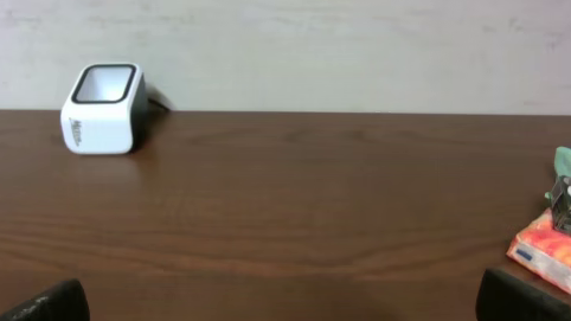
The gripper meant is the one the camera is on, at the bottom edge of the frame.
[INFO] sideways alignment to the packet near (563, 258): Right 9 inches.
[INFO] end effector to the white box-shaped barcode scanner axial: 15 inches.
[INFO] the white box-shaped barcode scanner left-right offset relative to the gripper: Left 8 inches.
[INFO] TCP to the packet near (563, 258) along tool axis: 7 inches.
